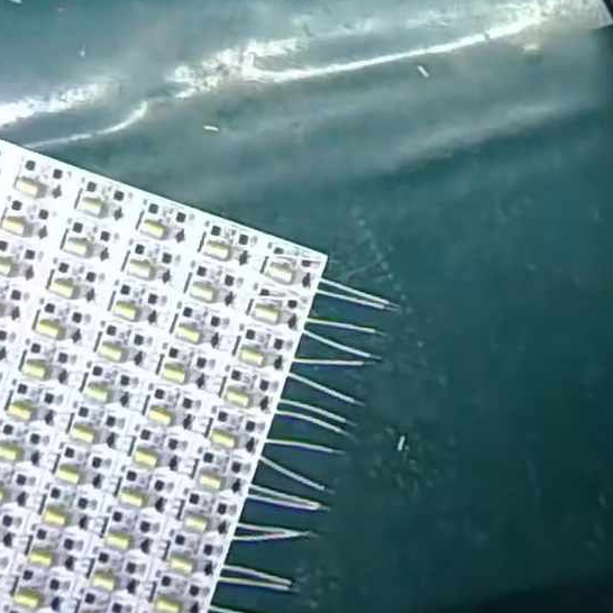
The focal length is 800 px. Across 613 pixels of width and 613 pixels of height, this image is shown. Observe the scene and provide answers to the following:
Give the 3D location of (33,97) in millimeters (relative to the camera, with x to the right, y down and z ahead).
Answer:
(-145, -112, 422)

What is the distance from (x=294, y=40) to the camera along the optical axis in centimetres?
40.5

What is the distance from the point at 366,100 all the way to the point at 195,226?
11.1 cm

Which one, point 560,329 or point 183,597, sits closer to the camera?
point 560,329

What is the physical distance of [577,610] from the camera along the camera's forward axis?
1.410ft

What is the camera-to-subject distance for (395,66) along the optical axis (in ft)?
1.314

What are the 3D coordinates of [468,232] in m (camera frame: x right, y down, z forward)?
(0.084, -0.038, 0.406)

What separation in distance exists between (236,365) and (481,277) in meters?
0.135

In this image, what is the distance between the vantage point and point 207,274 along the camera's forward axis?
0.425 metres

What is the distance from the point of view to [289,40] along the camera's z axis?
15.96 inches

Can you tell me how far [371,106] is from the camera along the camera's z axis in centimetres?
40.7

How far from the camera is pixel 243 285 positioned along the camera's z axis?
1.390 ft

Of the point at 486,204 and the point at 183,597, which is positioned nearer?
the point at 486,204

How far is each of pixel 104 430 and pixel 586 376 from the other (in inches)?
9.84

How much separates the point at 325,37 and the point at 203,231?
0.121 metres

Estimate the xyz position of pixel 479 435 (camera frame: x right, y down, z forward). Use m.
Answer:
(0.089, 0.063, 0.420)

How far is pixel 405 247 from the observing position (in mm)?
412

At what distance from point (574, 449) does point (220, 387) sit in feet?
0.602

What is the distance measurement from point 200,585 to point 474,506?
0.147 metres

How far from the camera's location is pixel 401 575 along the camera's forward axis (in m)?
0.436
